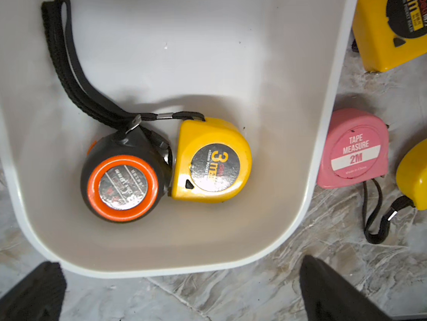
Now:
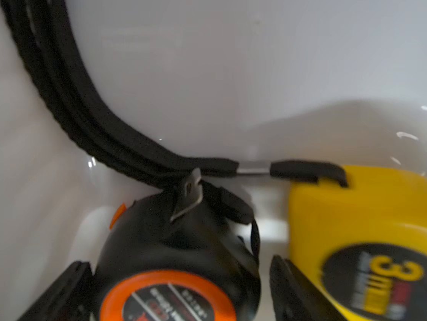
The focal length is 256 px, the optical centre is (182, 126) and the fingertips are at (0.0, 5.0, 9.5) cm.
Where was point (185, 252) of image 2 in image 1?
[132, 149]
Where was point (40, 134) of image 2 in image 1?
[54, 106]
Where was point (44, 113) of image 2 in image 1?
[59, 92]
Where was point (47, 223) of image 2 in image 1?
[52, 149]
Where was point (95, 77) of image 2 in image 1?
[85, 70]
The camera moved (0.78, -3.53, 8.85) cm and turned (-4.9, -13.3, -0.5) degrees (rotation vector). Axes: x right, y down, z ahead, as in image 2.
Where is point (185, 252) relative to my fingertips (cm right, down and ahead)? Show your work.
In image 1: (132, 149)
Lens distortion: small
With the camera's turn undone = (132, 149) rotated by (4.9, 13.3, 0.5) degrees = (192, 127)
Shift in y = 127 − 252 = -125 px
Pixels from centre = 127 − 126 = 1 px
Depth = (focal length × move down − pixels from centre × move ahead) / shift = (256 × (-3.53) − 1 × 8.85) / (-125) = (-903.68 − 8.85) / (-125) = -912.53 / (-125) = 7.3 cm
Right of the camera ≈ 0.1 cm
Down from the camera ≈ 3.3 cm
From the fingertips = (right, down, depth) − fingertips = (0.1, 3.3, 7.3) − (0.0, 5.0, 9.5) = (0.1, -1.7, -2.2) cm
Between the fingers? no
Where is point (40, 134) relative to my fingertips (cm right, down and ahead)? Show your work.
In image 1: (54, 106)
Lens distortion: small
With the camera's turn undone = (54, 106) rotated by (4.9, 13.3, 0.5) degrees = (121, 85)
Shift in x = 121 − 40 = 81 px
Pixels from centre = 121 − 182 = -61 px
Depth = (focal length × move right − pixels from centre × move ahead) / shift = (256 × 0.78 − (-61) × 8.85) / 81 = (199.68 − (-539.85)) / 81 = 739.53 / 81 = 9.1 cm
Right of the camera = (x − centre x) × depth / focal length = (40 − 182) × 9.1 / 256 = -5.0 cm
Down from the camera = (y − centre y) × depth / focal length = (134 − 126) × 9.1 / 256 = 0.3 cm
From the fingertips = (right, down, depth) − fingertips = (-5.0, 0.3, 9.1) − (0.0, 5.0, 9.5) = (-5.0, -4.7, -0.4) cm
Between the fingers? no
